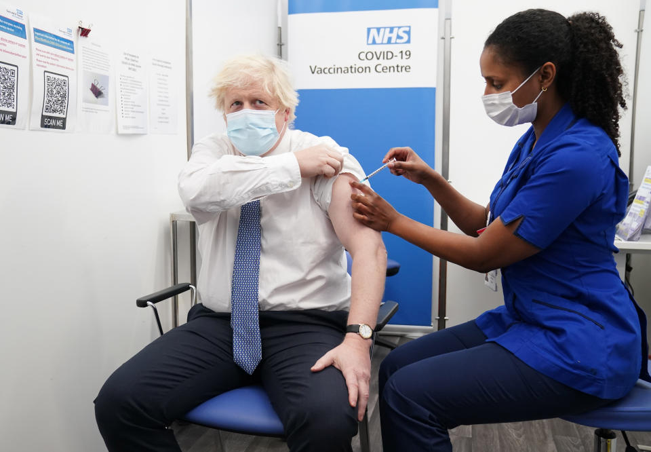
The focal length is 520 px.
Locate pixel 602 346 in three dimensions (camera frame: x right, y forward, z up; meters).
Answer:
(0.60, 1.13, -0.26)

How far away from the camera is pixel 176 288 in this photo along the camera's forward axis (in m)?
1.75

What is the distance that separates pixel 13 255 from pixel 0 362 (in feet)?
0.98

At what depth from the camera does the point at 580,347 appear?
44.6 inches

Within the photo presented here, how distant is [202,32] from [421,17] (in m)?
1.31

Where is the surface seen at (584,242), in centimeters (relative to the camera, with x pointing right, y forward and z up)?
(59, 119, -4)

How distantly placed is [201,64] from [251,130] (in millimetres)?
1143

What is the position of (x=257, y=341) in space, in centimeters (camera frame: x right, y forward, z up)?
(-18, 137, -30)

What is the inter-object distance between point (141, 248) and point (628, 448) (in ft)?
5.83

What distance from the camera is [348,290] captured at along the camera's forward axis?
1.56 m

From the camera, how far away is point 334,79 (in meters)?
3.20

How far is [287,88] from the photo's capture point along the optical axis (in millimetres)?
1589

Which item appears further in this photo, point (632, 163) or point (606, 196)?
point (632, 163)

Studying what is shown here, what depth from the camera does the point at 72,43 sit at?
1653 mm

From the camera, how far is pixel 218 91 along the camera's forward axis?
5.16 ft

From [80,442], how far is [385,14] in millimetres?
2653

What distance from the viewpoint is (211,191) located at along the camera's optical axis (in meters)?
1.40

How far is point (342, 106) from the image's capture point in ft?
10.5

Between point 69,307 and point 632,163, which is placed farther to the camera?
point 632,163

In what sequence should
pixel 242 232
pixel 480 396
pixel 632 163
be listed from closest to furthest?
pixel 480 396 → pixel 242 232 → pixel 632 163

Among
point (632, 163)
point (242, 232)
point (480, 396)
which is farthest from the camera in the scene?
point (632, 163)

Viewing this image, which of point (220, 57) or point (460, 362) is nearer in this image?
point (460, 362)

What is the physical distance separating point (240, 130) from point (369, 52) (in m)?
1.85
